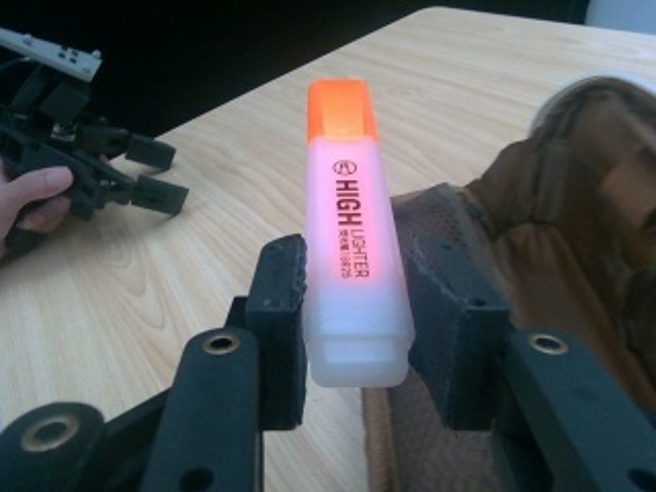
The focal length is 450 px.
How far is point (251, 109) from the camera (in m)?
0.484
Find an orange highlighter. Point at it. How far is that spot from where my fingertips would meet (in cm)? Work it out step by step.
Where the fingertips would meet: pixel (354, 271), depth ≈ 11.2 cm
Orange highlighter: pixel (357, 320), depth ≈ 9.0 cm
Ahead = object depth - fingertip depth = 9.0 - 11.2 = -2.2 cm
Right of the fingertips ≈ -0.1 cm
Down from the fingertips ≈ 0.9 cm
Distance = √(ahead² + right² + down²) = √((-2.2)² + (-0.1)² + 0.9²) = 2.4 cm
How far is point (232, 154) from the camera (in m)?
0.419
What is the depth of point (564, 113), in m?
0.203
